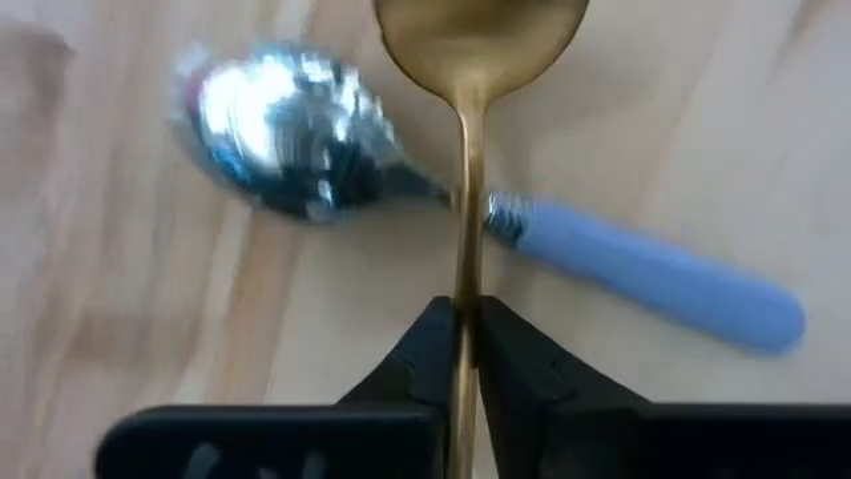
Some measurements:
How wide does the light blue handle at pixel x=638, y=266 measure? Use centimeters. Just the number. 1.6
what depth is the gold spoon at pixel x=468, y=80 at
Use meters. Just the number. 0.087
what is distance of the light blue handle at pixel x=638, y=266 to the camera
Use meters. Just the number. 0.106
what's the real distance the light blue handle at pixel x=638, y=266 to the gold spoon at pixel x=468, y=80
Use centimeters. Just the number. 6.1
